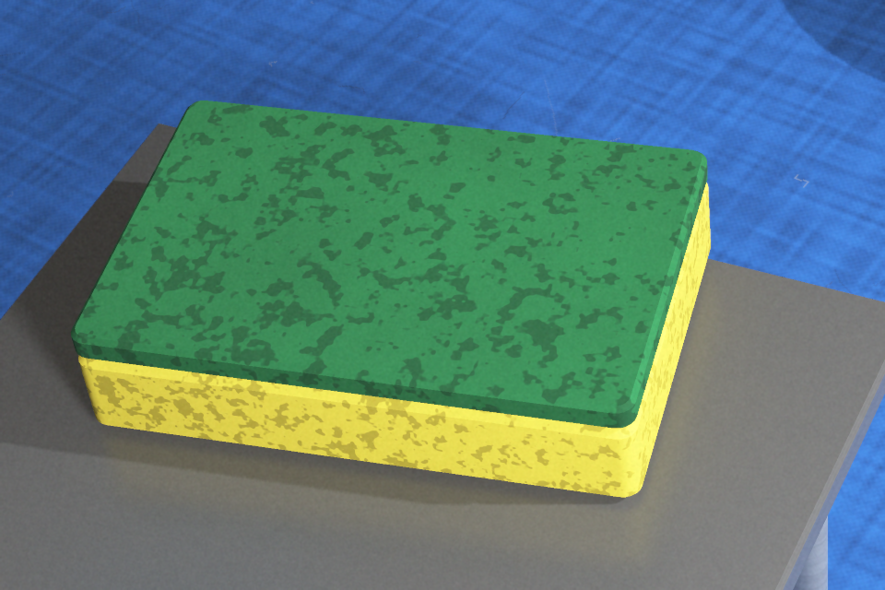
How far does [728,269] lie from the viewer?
0.509 m

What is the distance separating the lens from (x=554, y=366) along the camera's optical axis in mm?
458

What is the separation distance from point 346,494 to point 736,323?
8.7 centimetres

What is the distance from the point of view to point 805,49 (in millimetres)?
683

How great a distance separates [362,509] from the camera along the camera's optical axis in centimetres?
47.3

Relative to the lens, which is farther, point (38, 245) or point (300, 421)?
point (38, 245)

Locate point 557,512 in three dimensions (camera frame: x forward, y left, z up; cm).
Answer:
(46.7, -2.2, -4.1)

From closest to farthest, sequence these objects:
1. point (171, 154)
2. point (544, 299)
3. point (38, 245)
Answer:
point (544, 299) < point (171, 154) < point (38, 245)

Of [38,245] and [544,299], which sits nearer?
[544,299]

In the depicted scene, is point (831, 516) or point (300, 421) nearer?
point (300, 421)

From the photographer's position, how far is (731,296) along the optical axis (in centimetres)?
50.3

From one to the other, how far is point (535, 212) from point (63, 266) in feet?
0.356

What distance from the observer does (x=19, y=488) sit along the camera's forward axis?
48.6cm

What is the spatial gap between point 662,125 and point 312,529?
0.232m

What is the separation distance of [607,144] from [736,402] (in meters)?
0.059

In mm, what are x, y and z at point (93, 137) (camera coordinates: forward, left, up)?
(689, 97, 44)

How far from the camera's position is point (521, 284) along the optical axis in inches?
18.67

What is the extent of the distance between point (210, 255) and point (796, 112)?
0.750ft

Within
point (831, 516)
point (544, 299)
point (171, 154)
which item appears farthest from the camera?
point (831, 516)

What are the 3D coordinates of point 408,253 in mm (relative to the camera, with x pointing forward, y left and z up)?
(484, 7, 8)

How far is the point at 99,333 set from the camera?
18.79 inches

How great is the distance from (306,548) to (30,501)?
0.057m

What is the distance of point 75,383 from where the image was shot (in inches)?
19.89
